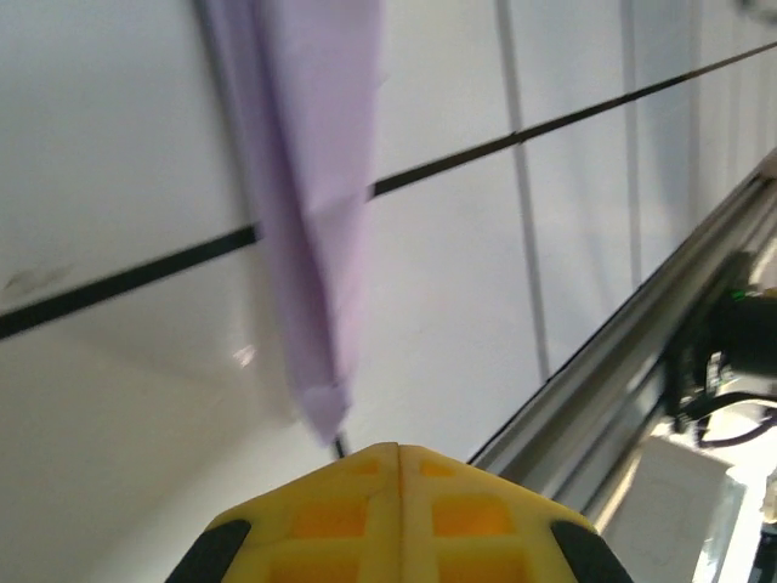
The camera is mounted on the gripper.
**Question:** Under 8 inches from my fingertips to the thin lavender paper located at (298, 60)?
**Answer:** yep

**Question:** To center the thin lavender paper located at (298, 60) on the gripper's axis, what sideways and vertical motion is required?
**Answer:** left 0.8 inches, up 2.8 inches

